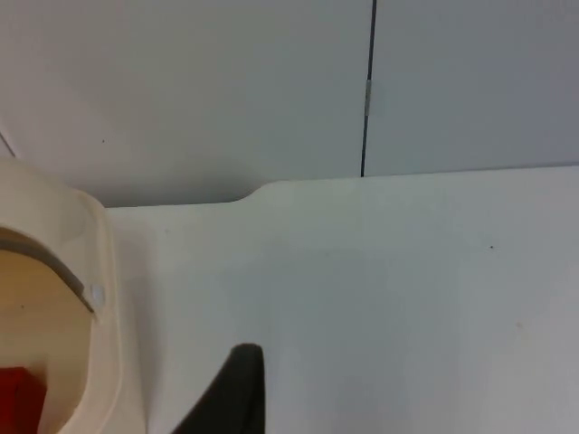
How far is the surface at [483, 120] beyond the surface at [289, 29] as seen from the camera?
10.0 cm

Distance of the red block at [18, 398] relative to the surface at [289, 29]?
40.6 cm

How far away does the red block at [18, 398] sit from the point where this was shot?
48.6 cm

